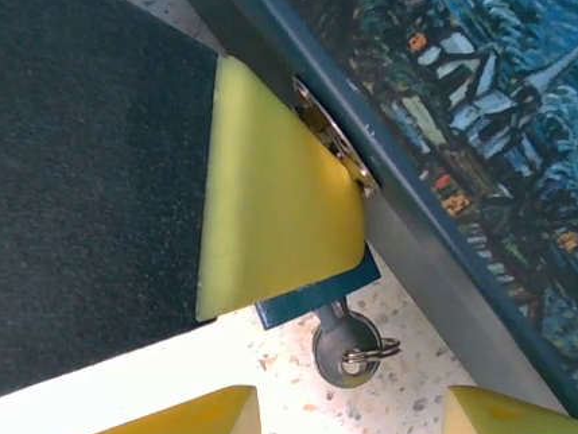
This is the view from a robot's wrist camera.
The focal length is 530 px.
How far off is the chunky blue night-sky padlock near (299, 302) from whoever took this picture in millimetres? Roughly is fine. Approx. 91mm
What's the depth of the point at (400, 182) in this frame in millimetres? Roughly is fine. Approx. 77mm
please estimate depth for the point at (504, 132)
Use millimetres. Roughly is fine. Approx. 77mm
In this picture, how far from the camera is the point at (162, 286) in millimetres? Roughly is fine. Approx. 62mm
